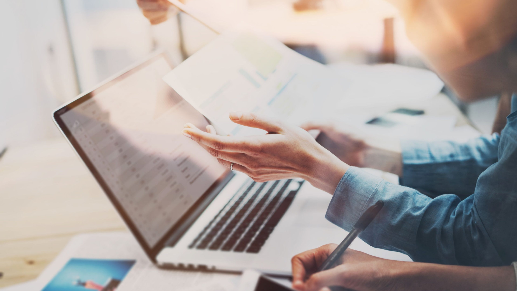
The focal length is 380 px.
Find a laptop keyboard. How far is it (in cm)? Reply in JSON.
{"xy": [247, 217], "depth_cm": 54.7}
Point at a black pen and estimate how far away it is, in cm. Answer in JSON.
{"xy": [352, 235], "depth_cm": 39.1}
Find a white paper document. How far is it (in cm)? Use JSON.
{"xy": [253, 82], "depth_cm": 46.6}
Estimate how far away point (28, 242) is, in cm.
63.3
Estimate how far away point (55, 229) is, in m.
0.66
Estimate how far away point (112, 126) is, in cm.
50.1
